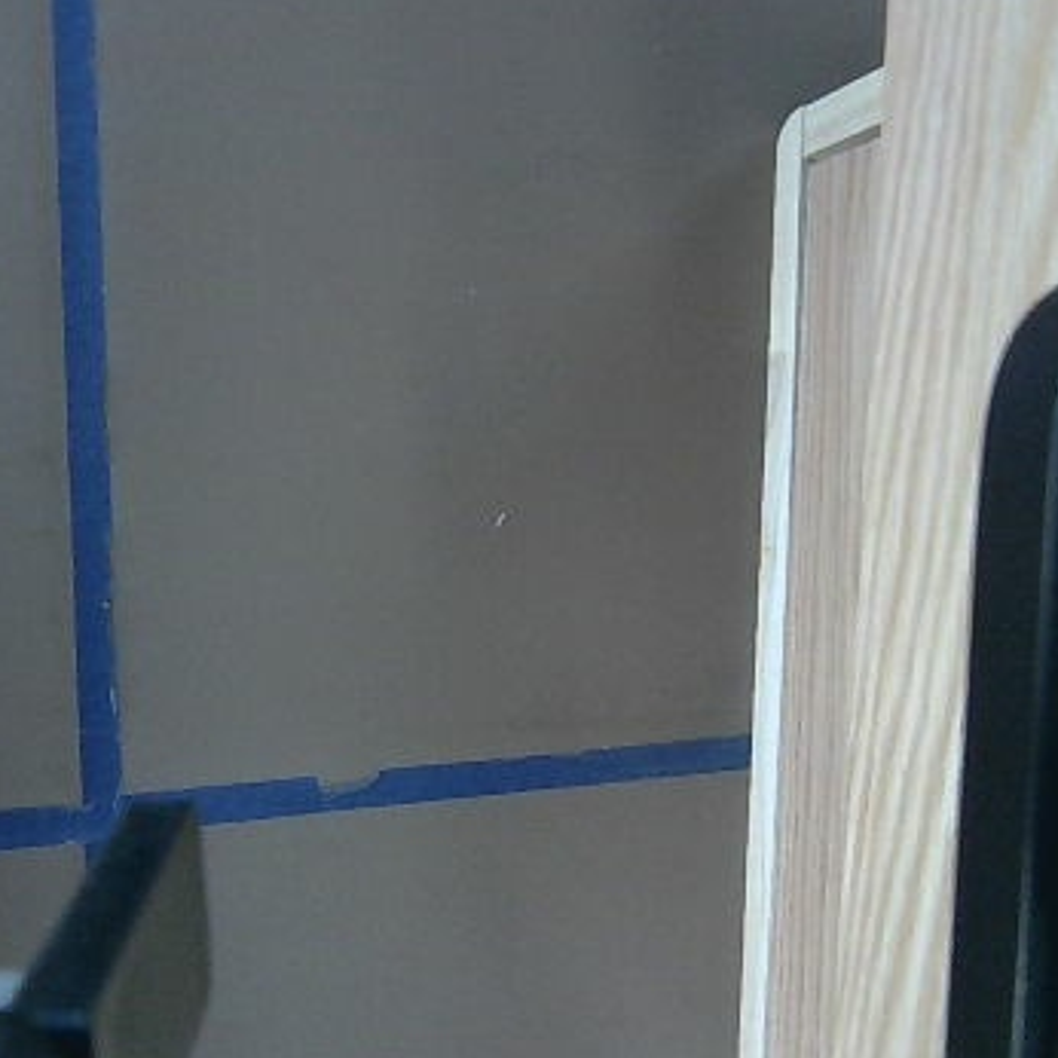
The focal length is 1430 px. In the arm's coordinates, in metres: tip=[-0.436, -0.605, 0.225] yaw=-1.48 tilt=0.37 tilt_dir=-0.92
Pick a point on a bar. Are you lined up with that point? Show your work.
Bar: at (1022, 842)
Spot straight below the gripper: (329, 638)
Error right in the picture ~ 0.028 m
Error up in the picture ~ 0.006 m (as if seen from straight overhead; perspective puts the point's pixel below the landing spot)
Picture right, in the arm's axes = (cos(yaw), sin(yaw)) = (cos(-1.48), sin(-1.48)) = (0.091, -0.996)
Picture up, in the arm's axes = (-sin(yaw), cos(yaw)) = (0.996, 0.091)
Move = error right * picture right + error up * picture up = 0.028 * (0.091, -0.996) + 0.006 * (0.996, 0.091) = (0.009, -0.027) m
Target = tip + move = (-0.436, -0.605) + (0.009, -0.027) = (-0.427, -0.632) m
Length of the move = sqrt(0.009**2 + (-0.027)**2) = 0.028 m
Lined up (within 0.02 m)? 0.028 >= 0.02, so no
